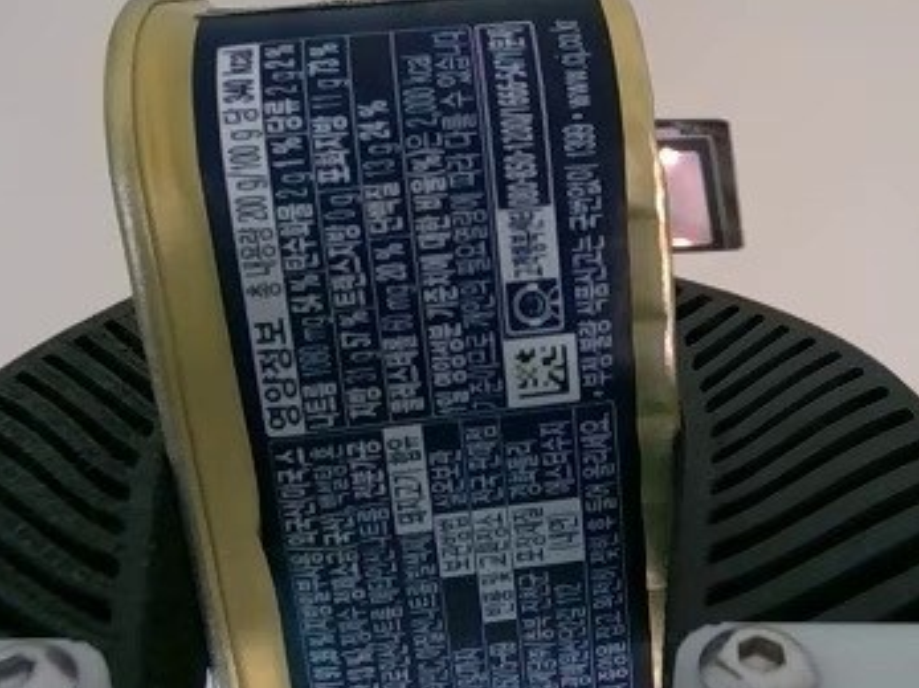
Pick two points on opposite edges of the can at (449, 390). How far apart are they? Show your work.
Physical size ≈ 4.7 cm
Opposite edges: (166, 430), (672, 359)
Size in pixels = √((672 - 166)² + (430 - 359)²) = 511 px
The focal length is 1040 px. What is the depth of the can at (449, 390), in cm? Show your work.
Depth = focal length · physical size / size in pixels = 1040 · 4.7 / 511 = 9.6 cm
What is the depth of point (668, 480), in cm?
10.1
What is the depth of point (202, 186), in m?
0.091
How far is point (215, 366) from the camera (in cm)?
9.3
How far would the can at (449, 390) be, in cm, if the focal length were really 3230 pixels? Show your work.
Depth = focal length · physical size / size in pixels = 3230 · 4.7 / 511 = 29.7 cm
